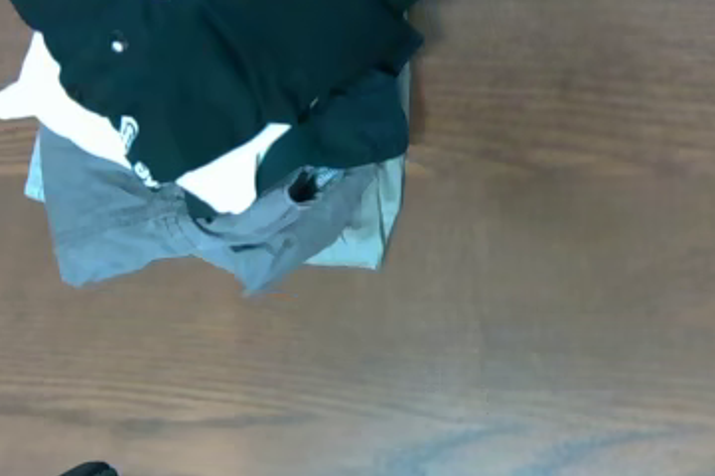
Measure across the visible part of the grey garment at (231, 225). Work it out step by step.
Real span ≈ 21.7 cm
Edges: (46, 204), (336, 238)
Span in the image = √((336 − 46)² + (238 − 204)²) = 292 px
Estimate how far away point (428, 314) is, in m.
0.47
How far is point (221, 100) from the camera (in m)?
0.36
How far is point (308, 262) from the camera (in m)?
0.48
